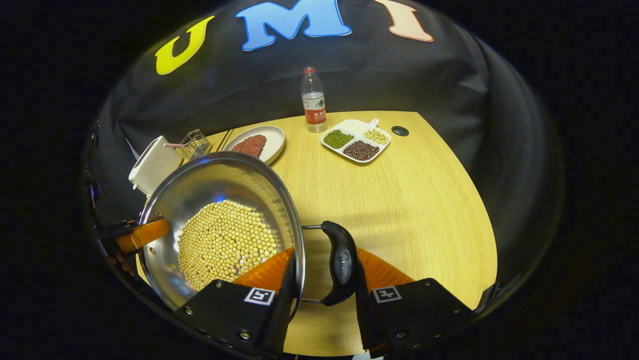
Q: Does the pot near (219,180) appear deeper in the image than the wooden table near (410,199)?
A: No.
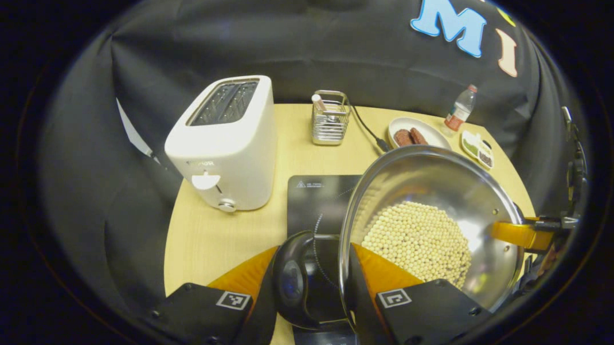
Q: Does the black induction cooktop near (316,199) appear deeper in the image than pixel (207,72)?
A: No.
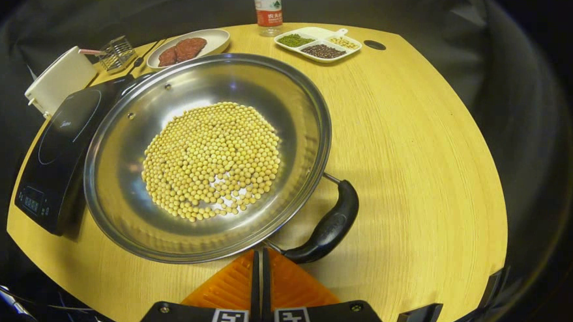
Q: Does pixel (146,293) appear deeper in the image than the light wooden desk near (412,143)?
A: No.
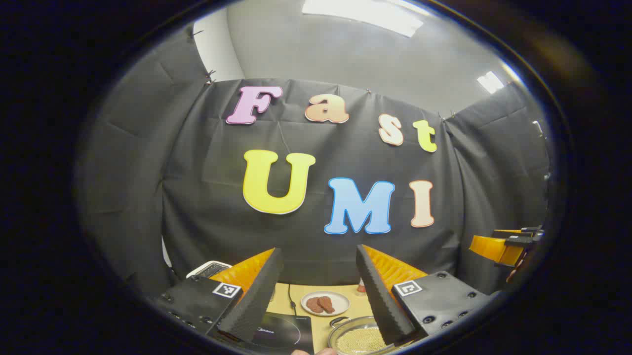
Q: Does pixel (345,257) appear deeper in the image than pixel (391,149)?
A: No.
